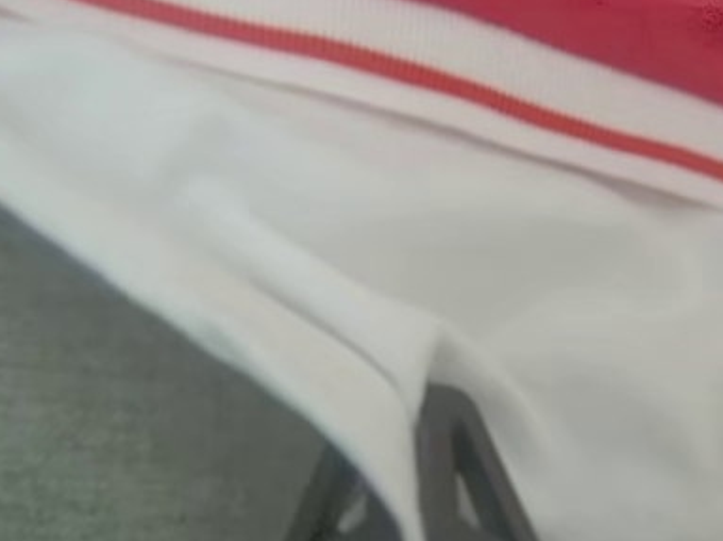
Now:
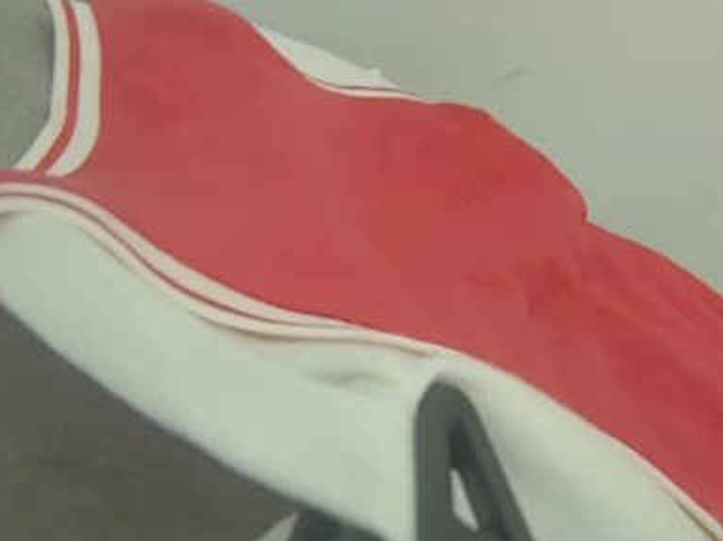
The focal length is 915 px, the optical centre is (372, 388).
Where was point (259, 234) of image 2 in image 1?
out of view
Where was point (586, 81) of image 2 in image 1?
out of view
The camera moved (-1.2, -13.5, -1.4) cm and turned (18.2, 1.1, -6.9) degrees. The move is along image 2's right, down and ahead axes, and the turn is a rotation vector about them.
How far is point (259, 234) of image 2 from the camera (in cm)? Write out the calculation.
Same point in image 1: out of view, so can't triangulate
Depth by eye: about 22.5 cm
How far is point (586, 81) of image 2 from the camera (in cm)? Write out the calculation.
Same point in image 1: out of view, so can't triangulate
Depth by eye: about 59.8 cm
